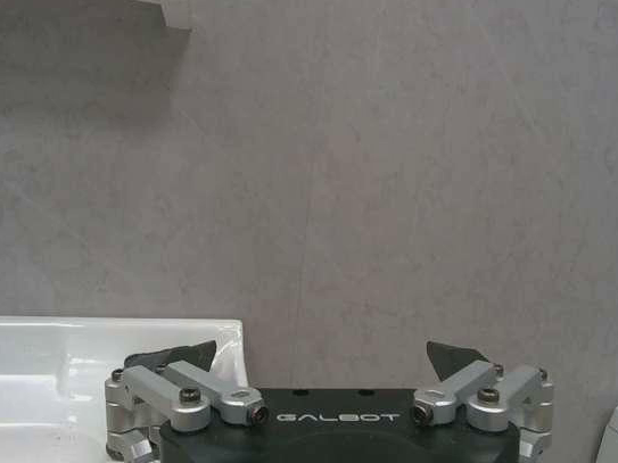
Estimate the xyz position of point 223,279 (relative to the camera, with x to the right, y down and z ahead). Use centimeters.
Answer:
(-11.6, 6.5, 59.4)

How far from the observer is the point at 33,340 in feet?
1.728

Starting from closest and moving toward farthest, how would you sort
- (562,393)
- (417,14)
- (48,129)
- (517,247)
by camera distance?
(48,129) < (417,14) < (517,247) < (562,393)

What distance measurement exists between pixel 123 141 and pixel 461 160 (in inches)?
17.66

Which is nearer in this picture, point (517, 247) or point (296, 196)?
point (296, 196)

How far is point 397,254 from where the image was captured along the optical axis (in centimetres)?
64.1

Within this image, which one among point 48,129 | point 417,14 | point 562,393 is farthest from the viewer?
point 562,393

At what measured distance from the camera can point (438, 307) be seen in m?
0.674

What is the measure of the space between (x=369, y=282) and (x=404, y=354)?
0.136 metres

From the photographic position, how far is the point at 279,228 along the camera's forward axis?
59.7 centimetres

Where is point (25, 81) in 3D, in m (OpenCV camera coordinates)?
(-0.318, -0.168, 0.492)

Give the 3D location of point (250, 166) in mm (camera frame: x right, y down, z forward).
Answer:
(-75, -83, 570)

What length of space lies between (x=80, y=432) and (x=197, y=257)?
239mm

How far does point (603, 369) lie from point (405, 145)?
1.780 feet

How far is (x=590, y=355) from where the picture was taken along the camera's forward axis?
29.59 inches

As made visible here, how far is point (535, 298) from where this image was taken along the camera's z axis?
706 mm

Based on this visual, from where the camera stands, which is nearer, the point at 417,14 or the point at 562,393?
the point at 417,14

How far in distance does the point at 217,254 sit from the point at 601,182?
59.0 cm

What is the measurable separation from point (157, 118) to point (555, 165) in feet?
1.857

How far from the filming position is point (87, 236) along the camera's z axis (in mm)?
541

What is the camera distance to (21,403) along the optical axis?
0.483 meters

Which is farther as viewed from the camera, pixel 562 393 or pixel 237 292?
pixel 562 393

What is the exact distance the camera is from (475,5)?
59.2 centimetres
